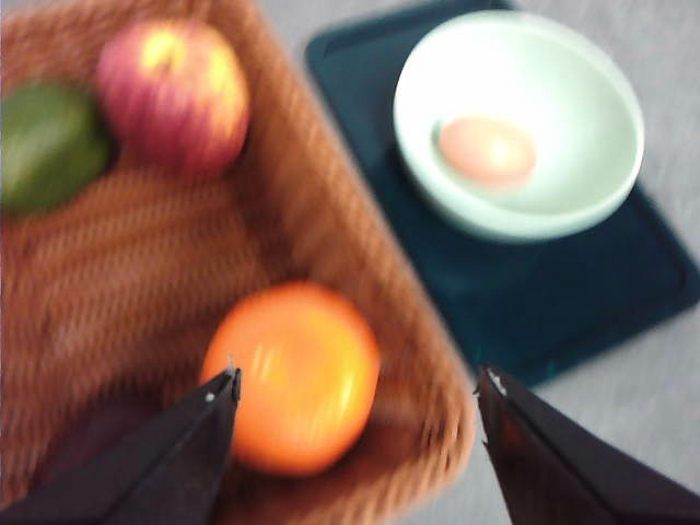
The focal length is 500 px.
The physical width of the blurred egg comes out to 0.064 m.
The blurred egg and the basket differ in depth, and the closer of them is the basket.
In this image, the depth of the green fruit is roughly 0.236 m.
